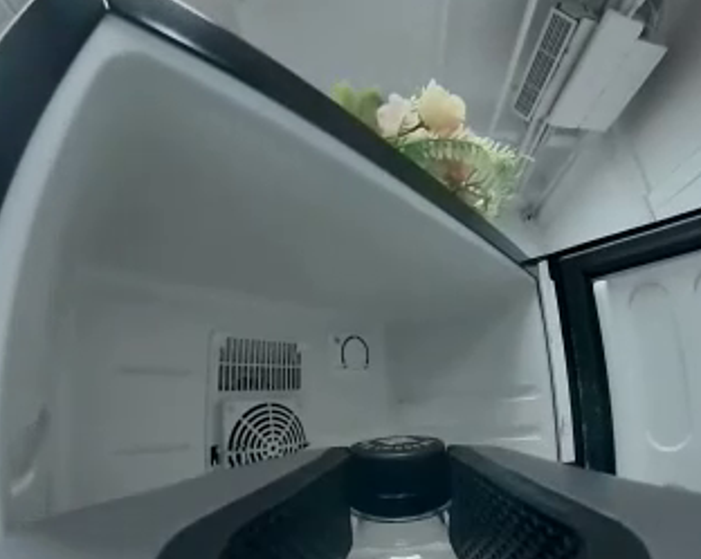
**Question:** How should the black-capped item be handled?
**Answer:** Keep it upright and grip it firmly but gently so it doesn't slip.

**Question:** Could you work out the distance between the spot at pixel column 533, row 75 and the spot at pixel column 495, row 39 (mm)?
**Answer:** roughly 555 mm

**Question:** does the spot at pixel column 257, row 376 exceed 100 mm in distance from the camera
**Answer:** yes

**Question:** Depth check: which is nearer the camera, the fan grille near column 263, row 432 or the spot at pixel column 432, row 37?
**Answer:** Should be the fan grille near column 263, row 432.

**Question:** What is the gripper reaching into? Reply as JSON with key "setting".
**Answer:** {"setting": "open, mostly empty fridge"}

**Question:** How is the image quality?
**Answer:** Dim, soft and slightly blurry

